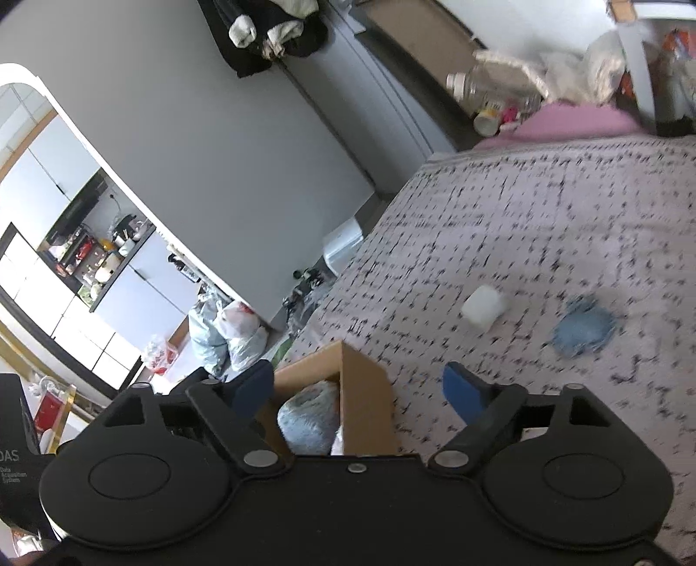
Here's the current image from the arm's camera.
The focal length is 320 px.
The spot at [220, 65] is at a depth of 1098 millimetres.
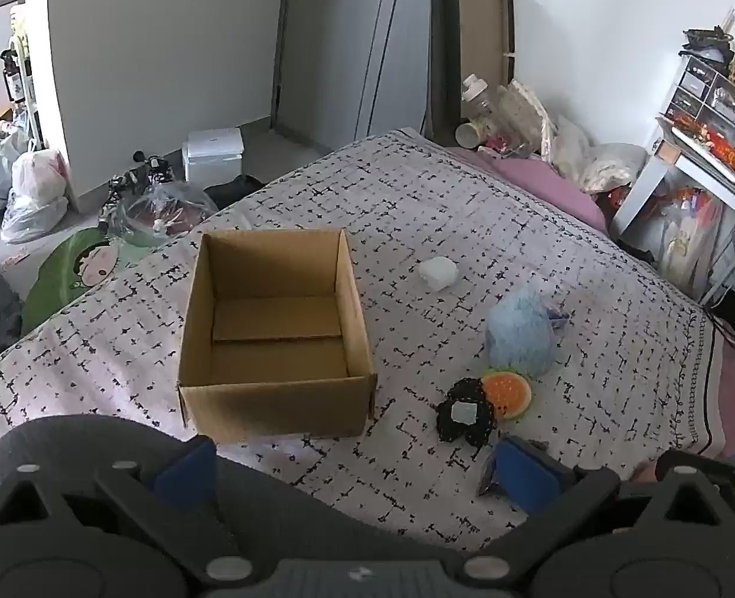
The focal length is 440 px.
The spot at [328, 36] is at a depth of 1405 millimetres.
